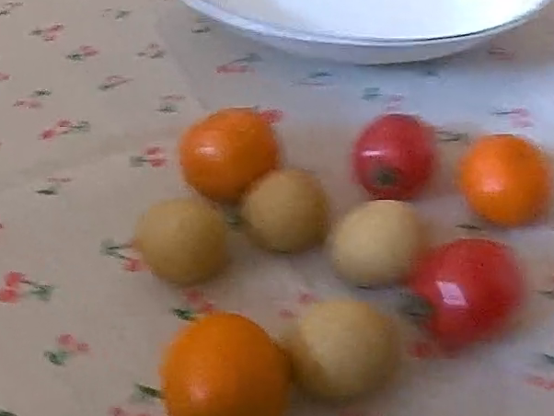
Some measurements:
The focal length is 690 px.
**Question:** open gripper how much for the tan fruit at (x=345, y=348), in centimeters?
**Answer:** 3.1 centimeters

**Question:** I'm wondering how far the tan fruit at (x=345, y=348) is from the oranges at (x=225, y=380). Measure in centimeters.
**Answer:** 3.2 centimeters

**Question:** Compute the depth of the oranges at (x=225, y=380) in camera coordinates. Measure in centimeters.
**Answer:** 16.4 centimeters

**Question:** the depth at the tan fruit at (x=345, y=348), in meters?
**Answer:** 0.175 meters

